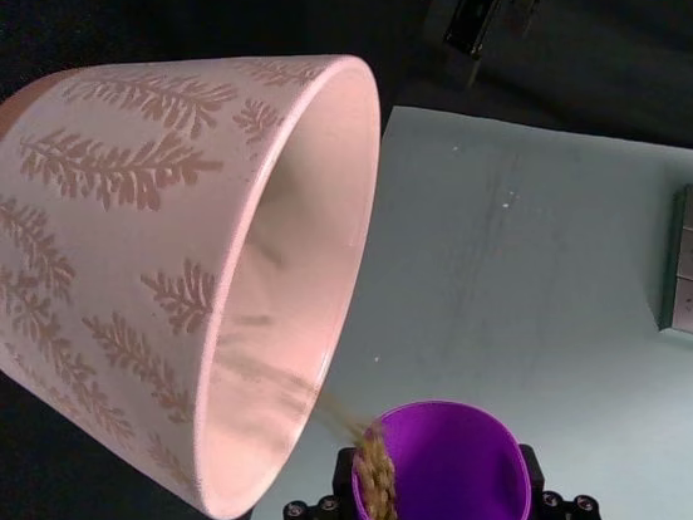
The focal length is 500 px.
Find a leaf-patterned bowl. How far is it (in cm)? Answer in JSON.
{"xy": [190, 297], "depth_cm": 8.9}
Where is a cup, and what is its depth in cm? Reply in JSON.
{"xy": [442, 485], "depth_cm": 16.4}
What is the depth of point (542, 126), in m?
0.821
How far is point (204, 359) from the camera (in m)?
0.088
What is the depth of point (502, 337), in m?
0.795
